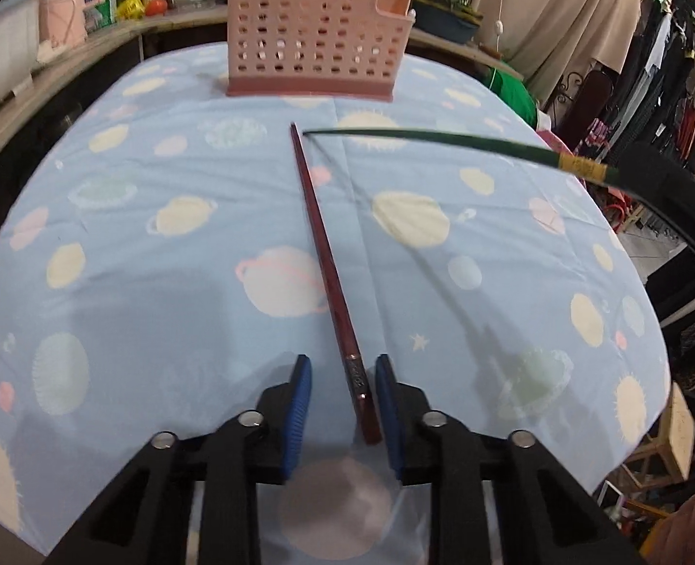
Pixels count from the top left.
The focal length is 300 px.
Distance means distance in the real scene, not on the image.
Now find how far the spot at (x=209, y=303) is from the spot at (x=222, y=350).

26 mm

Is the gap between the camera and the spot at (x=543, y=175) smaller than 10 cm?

no

